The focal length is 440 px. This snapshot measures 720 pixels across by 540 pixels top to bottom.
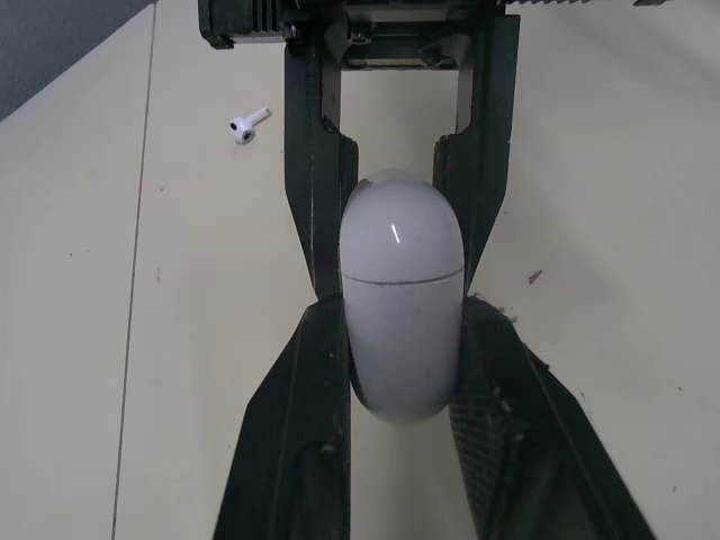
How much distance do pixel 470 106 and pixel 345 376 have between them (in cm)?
6.9

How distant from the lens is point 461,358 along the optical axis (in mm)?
76

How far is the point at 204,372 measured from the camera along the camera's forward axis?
0.224m

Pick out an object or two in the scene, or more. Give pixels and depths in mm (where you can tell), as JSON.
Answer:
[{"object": "table", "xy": [630, 169]}, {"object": "case", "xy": [402, 360], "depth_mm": 74}]

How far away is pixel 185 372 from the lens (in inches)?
9.05

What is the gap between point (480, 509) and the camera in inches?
2.73

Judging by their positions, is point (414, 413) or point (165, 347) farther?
point (165, 347)

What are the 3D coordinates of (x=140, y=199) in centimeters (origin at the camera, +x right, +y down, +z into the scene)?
(-16.5, -5.3, 32.8)

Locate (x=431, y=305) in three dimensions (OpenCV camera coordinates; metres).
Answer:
(0.011, 0.005, 0.072)

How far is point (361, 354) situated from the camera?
0.077 meters

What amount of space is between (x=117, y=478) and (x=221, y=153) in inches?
8.01

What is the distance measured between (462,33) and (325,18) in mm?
31

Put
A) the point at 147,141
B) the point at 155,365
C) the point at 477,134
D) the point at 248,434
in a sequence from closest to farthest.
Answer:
the point at 248,434 → the point at 477,134 → the point at 155,365 → the point at 147,141

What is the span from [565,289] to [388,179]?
0.112 m

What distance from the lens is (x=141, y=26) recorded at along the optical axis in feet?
1.622

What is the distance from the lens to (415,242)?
0.071 metres

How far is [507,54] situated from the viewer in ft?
0.322

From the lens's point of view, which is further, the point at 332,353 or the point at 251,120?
the point at 251,120
